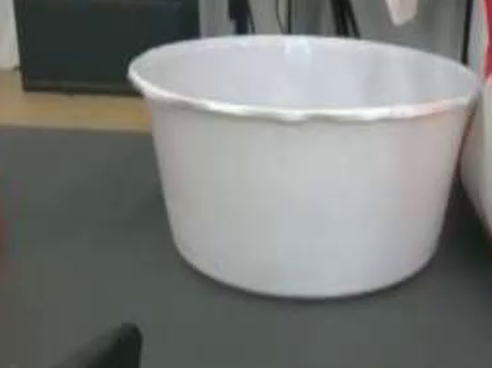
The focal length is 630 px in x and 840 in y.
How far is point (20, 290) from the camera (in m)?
0.36
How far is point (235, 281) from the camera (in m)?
0.38
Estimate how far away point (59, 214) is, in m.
0.46
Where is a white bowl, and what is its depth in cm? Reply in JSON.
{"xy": [307, 149], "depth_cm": 33.4}
